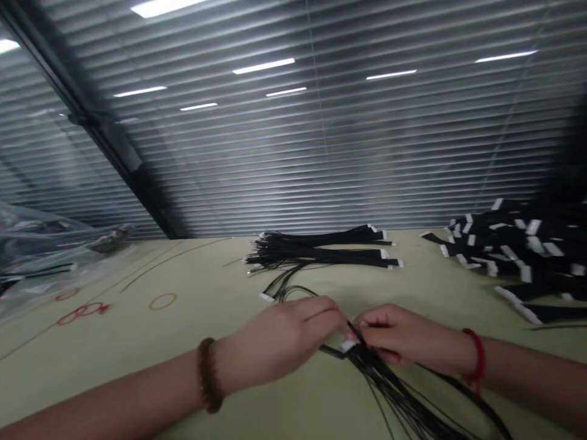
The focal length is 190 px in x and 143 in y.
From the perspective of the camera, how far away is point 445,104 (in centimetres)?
36.3

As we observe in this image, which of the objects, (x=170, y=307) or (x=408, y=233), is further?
(x=408, y=233)

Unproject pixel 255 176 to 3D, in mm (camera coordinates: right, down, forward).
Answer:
(-99, -155, 526)

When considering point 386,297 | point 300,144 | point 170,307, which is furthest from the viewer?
point 300,144

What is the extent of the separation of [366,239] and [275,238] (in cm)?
24.0

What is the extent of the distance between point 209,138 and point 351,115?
0.34 metres

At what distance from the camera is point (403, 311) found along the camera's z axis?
21.0 centimetres

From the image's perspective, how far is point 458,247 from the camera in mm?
368

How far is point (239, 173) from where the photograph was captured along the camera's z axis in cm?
53.2

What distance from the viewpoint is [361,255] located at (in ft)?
1.33

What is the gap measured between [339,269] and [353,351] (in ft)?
0.60

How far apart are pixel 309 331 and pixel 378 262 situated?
0.852 ft

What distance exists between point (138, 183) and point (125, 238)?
0.797ft

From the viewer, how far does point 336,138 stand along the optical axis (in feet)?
1.42

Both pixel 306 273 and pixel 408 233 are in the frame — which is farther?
pixel 408 233

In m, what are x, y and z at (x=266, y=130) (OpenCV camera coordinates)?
(-0.060, -0.271, 0.451)

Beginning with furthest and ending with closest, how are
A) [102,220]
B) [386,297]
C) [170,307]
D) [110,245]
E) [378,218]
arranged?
[102,220] > [110,245] > [378,218] > [170,307] > [386,297]

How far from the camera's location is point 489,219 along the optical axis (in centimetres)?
39.8

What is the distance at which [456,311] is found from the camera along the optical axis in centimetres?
25.0

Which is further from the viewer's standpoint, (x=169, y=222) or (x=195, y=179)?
(x=169, y=222)

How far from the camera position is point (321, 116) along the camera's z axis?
0.41 m

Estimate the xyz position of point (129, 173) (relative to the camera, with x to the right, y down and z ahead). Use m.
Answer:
(-0.440, -0.168, 0.557)

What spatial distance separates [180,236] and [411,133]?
30.56 inches
